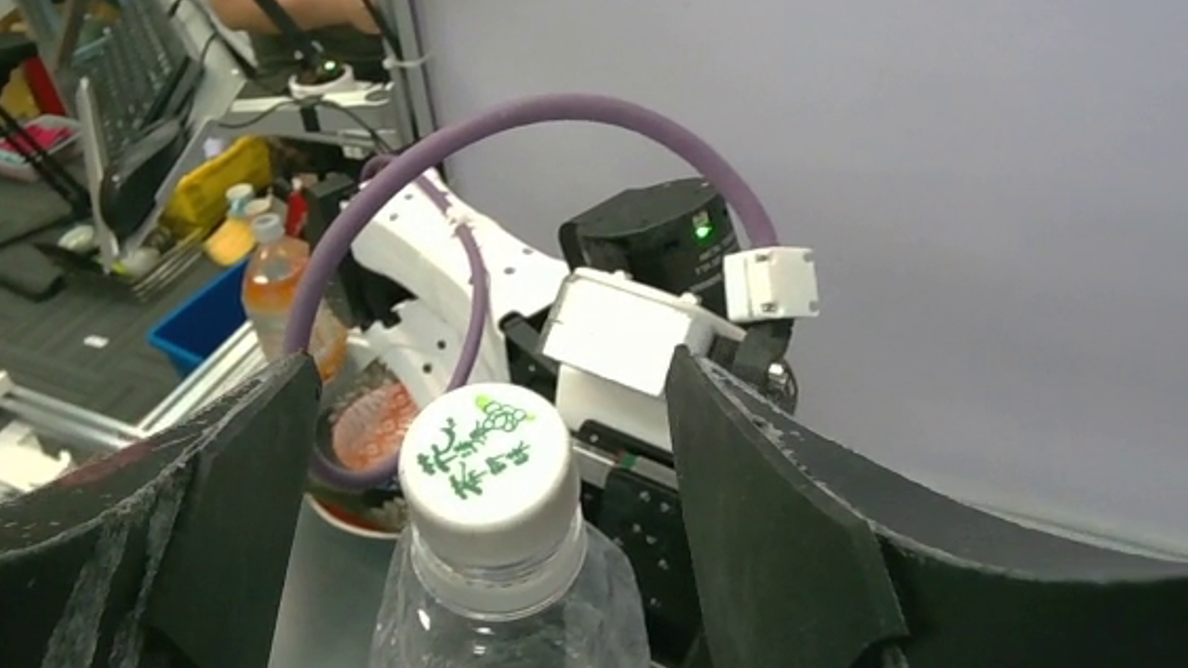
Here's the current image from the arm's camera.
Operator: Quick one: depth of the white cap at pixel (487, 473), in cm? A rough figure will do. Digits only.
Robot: 13
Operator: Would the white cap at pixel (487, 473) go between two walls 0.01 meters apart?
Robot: Nope.
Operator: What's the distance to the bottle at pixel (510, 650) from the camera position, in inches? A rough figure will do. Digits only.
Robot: 6
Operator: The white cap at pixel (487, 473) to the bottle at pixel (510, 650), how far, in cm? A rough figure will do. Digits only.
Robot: 4
